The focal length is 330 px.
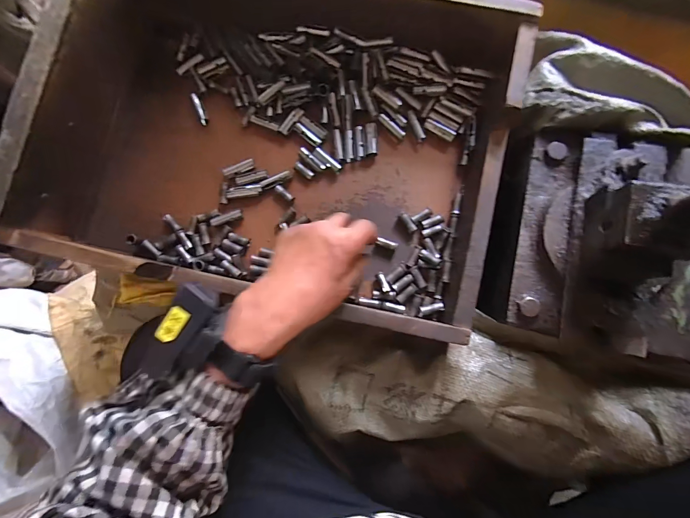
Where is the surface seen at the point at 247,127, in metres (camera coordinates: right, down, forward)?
(-0.119, -0.160, 0.405)

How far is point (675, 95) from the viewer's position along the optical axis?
0.340 metres

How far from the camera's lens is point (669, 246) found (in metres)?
0.262

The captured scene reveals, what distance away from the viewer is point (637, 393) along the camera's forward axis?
1.145 feet

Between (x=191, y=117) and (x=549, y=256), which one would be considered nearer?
(x=549, y=256)

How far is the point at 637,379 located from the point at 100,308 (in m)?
0.631

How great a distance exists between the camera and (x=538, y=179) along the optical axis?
360 mm

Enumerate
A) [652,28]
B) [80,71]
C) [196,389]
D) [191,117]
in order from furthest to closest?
[652,28] → [191,117] → [80,71] → [196,389]

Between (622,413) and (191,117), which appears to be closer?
(622,413)

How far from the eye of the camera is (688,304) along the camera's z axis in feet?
1.076

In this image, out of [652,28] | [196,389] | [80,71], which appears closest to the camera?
[196,389]

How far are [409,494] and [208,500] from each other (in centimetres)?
39.0

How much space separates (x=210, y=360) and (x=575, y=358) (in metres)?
0.364

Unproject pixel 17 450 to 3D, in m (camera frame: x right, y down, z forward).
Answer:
(-0.602, 0.350, 0.595)

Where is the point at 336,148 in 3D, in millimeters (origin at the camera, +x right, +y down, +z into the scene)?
(-11, -128, 392)

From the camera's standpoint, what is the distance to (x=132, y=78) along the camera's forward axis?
0.398m

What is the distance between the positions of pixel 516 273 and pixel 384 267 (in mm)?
137

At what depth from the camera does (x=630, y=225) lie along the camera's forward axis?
0.264m

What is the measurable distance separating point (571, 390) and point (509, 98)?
0.299m

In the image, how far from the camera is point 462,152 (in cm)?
39.2

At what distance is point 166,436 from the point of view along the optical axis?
231 mm

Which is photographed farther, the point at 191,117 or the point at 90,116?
the point at 191,117

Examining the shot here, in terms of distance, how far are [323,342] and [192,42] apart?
0.400 meters
